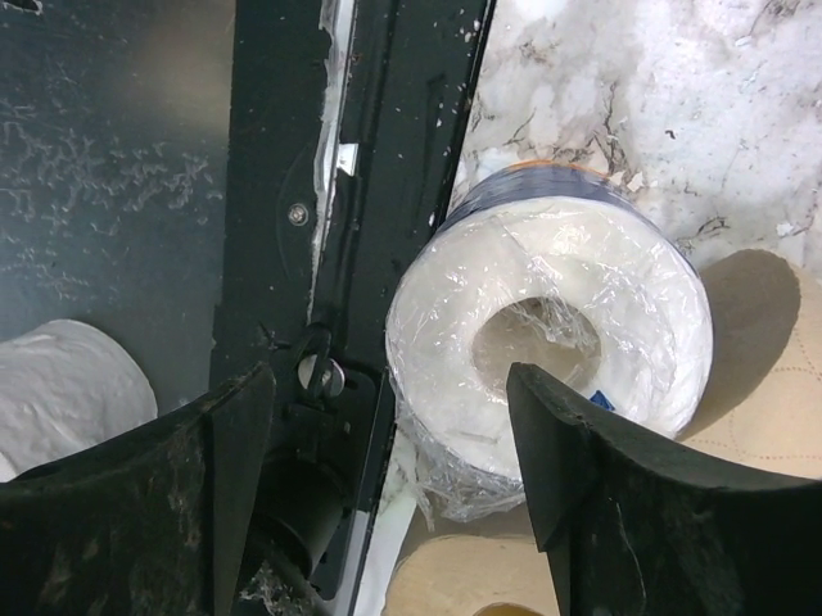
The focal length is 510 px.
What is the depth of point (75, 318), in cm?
35.0
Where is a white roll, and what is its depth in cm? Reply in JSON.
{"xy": [537, 250], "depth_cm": 15.1}
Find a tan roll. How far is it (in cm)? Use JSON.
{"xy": [460, 574], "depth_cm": 20.3}
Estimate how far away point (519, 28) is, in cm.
22.5
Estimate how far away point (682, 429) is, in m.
0.16
